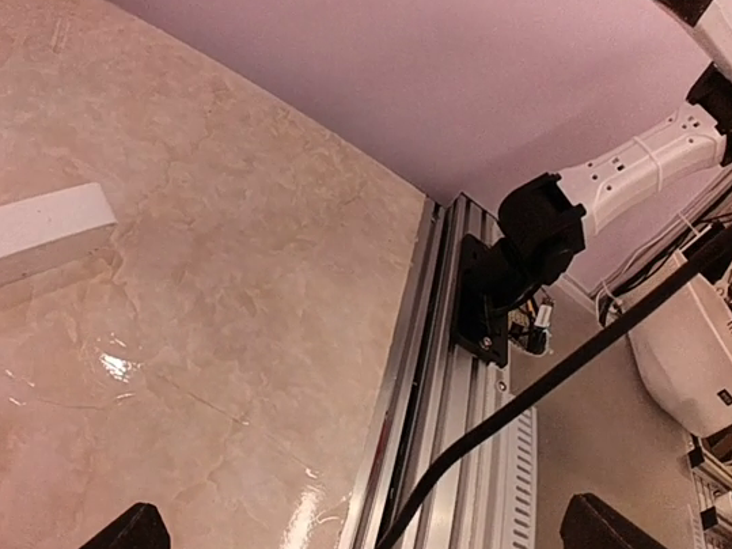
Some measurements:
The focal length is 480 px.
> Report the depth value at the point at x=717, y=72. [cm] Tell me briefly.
37.8 cm from the camera.
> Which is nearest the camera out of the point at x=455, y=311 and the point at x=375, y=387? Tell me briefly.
Should be the point at x=375, y=387.
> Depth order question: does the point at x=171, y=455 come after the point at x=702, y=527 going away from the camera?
no
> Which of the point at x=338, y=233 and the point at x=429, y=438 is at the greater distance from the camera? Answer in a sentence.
The point at x=338, y=233 is the farther one.
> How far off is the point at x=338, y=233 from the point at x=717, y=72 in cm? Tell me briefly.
approx 44.1 cm
